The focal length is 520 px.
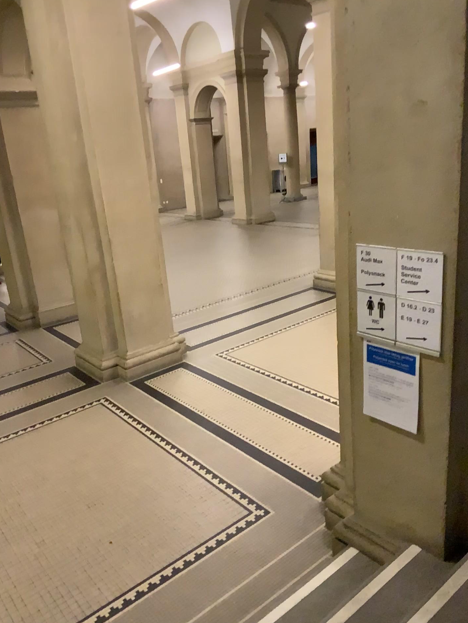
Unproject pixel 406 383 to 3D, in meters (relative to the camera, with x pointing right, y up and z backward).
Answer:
(0.80, -0.33, -2.42)

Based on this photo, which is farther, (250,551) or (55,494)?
(55,494)

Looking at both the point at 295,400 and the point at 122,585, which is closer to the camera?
the point at 122,585

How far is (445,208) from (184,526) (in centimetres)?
250

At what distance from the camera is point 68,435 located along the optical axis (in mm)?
4580

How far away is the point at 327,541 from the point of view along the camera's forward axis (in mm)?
3117

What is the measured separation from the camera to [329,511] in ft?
10.2

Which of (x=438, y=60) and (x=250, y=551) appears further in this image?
(x=250, y=551)

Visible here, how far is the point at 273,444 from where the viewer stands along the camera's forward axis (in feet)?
13.8

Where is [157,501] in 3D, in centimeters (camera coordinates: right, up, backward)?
(-53, -132, -363)

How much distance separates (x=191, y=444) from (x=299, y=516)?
1.20 m

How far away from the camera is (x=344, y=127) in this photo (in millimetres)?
2364

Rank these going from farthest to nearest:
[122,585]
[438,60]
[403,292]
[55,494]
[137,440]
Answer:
[137,440], [55,494], [122,585], [403,292], [438,60]

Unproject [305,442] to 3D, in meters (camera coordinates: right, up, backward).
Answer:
(0.57, -1.05, -4.21)

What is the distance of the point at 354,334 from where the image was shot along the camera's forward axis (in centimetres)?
261

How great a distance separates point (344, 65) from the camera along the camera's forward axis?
2.28m

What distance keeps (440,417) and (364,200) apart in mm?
1024

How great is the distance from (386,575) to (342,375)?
0.96 m

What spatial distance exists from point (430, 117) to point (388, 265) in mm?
636

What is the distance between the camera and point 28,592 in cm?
295

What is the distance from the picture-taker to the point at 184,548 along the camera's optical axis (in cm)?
318

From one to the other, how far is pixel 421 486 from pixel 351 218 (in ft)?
4.34

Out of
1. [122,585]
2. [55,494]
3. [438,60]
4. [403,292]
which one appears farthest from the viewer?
[55,494]
